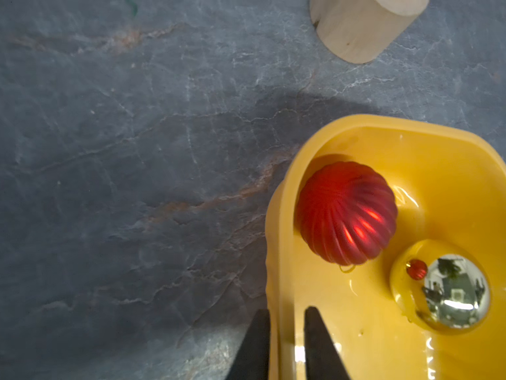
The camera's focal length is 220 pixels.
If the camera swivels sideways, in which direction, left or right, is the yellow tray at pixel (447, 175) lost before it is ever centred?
Left
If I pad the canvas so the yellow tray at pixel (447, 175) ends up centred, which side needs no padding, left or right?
Left
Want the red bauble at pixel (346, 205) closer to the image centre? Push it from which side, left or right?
Right
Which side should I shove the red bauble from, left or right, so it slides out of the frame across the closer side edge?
Left
